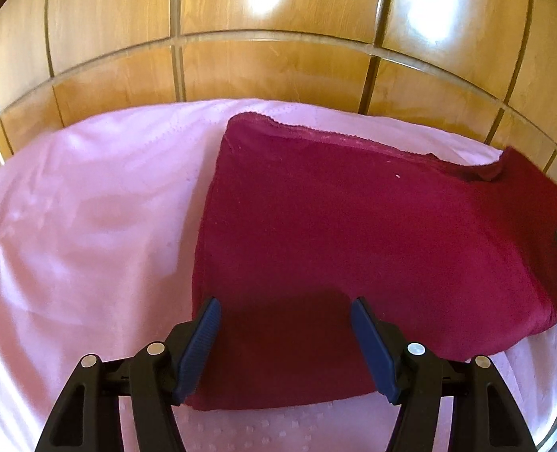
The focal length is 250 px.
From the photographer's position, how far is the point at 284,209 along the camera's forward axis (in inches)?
7.03

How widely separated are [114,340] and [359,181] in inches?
8.91

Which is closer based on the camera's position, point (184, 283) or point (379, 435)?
point (379, 435)

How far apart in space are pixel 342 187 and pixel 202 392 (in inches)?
7.04

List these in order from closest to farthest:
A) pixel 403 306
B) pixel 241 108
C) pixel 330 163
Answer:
pixel 403 306 → pixel 330 163 → pixel 241 108

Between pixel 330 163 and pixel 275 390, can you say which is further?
pixel 330 163

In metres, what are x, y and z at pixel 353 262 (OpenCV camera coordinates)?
(0.050, 0.024, 0.156)

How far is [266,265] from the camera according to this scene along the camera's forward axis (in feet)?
0.493

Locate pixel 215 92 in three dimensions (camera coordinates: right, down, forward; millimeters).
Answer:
(-128, -269, 429)

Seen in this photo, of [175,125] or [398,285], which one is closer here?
[398,285]

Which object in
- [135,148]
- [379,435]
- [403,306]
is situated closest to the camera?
[379,435]

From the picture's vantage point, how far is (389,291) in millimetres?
144

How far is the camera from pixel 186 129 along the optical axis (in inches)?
11.97

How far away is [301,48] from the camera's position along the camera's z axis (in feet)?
1.192

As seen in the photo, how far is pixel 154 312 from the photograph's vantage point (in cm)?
13.8

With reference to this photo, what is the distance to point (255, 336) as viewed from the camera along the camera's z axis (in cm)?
12.3

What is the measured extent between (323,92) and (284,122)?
164mm

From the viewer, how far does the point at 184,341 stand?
7.7 centimetres

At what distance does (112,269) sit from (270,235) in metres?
0.127

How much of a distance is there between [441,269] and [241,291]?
0.146 m

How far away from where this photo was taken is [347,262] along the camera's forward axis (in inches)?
6.11

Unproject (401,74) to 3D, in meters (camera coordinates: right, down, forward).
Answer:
(0.241, -0.308, 0.373)

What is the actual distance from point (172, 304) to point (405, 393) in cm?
14.1
